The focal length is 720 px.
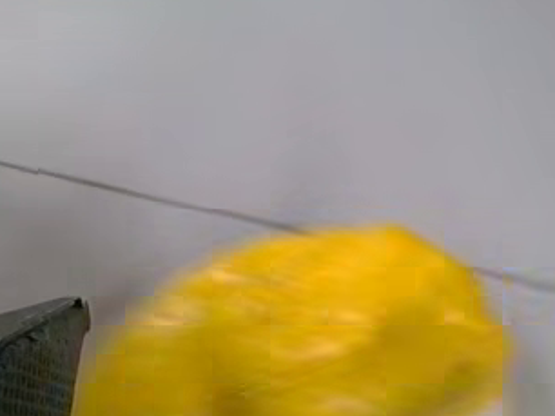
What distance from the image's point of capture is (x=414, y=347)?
13.9 centimetres

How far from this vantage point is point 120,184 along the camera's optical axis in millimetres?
239

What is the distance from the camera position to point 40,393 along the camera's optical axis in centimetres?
8.0

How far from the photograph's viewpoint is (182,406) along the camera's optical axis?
0.131 metres

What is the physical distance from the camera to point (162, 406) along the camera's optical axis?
0.429 ft

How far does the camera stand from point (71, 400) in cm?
9.2

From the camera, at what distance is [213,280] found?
0.491 feet

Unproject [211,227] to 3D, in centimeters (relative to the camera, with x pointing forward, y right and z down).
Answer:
(22.3, -2.0, 0.6)

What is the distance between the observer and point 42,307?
3.81 inches

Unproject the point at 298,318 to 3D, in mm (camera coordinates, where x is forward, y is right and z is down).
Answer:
(141, 4, 22)

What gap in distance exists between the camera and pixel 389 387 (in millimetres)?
136

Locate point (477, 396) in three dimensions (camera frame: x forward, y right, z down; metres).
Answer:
(0.142, 0.041, 0.038)
